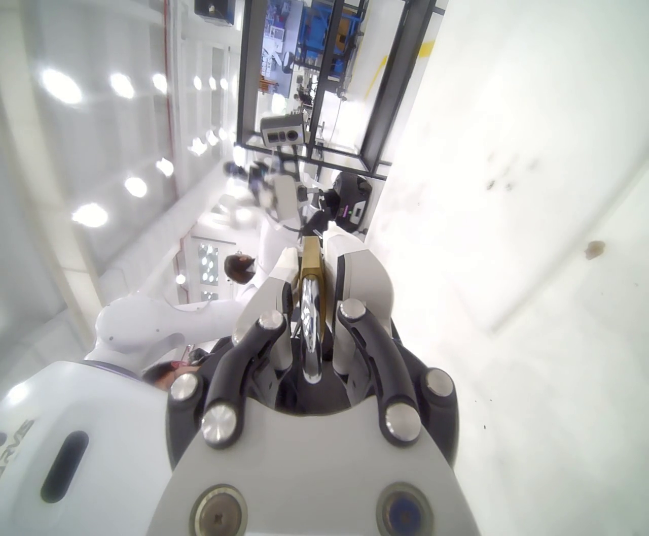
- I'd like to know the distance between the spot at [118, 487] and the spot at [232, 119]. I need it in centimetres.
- approx. 602.4 centimetres
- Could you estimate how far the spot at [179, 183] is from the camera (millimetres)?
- approx. 4815 millimetres
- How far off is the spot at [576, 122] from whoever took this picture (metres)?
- approx. 0.173 metres
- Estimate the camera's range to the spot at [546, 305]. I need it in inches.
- approx. 7.2 inches
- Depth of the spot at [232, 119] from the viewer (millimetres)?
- approx. 5052 millimetres
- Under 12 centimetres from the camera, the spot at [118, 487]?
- no
